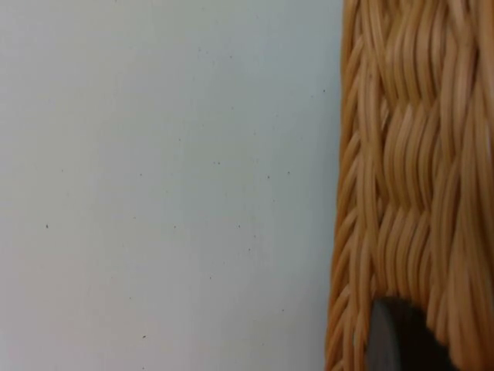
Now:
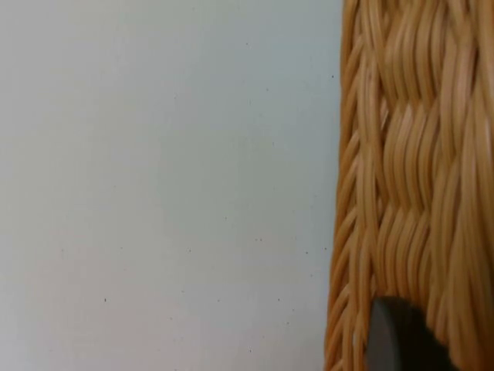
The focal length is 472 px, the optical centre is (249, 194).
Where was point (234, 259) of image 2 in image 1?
[190, 181]
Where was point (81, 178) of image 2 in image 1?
[9, 91]
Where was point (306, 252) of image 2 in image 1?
[268, 174]
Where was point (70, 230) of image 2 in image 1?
[1, 149]
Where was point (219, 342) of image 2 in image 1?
[177, 267]
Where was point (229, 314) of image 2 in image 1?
[187, 239]
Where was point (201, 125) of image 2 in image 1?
[147, 33]
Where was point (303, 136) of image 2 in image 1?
[263, 48]
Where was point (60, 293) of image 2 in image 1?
out of view
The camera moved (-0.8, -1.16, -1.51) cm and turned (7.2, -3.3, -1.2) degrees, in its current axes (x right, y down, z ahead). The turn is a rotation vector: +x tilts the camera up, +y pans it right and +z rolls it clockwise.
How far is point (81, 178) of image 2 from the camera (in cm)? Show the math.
Same point in image 1: (9, 91)
Lens distortion: small
With the camera's turn undone = (9, 91) rotated by (-7.2, 3.3, 1.2) degrees = (48, 149)
Parallax in x = 48 - 81 = -33 px
Pixels from centre = 48 - 249 = -201 px
Depth = (focal length · move right - pixels from centre · move ahead) / parallax = (472 · (-0.8) - (-201) · (-1.51)) / (-33) = (-377.6 - 303.51) / (-33) = -681.11 / (-33) = 20.6 cm
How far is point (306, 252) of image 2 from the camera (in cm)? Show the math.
Same point in image 1: (268, 174)
Lens distortion: small
With the camera's turn undone = (268, 174) rotated by (-7.2, 3.3, 1.2) degrees = (295, 234)
Parallax in y = 234 - 252 = -18 px
Pixels from centre = 234 - 194 = 40 px
Depth = (focal length · move down - pixels from centre · move ahead) / parallax = (472 · (-1.16) - 40 · (-1.51)) / (-18) = (-547.52 - (-60.4)) / (-18) = -487.12 / (-18) = 27.1 cm
